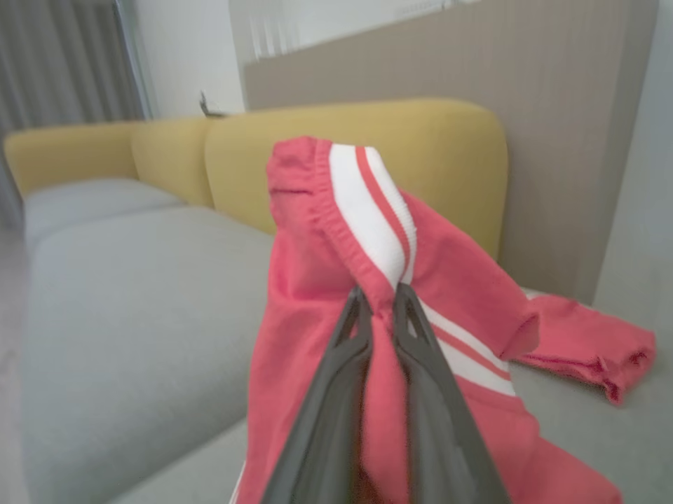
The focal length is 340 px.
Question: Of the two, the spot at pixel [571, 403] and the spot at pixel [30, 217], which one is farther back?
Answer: The spot at pixel [30, 217]

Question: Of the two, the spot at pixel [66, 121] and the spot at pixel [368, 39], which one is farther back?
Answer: The spot at pixel [66, 121]

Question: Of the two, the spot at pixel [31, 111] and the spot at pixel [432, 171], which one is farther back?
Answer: The spot at pixel [31, 111]

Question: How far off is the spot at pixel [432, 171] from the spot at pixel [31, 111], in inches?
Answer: Approximately 127.3 inches

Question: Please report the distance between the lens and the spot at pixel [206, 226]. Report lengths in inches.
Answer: Approximately 43.0 inches

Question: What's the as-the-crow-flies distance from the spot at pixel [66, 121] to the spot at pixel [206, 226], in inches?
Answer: Approximately 99.7 inches

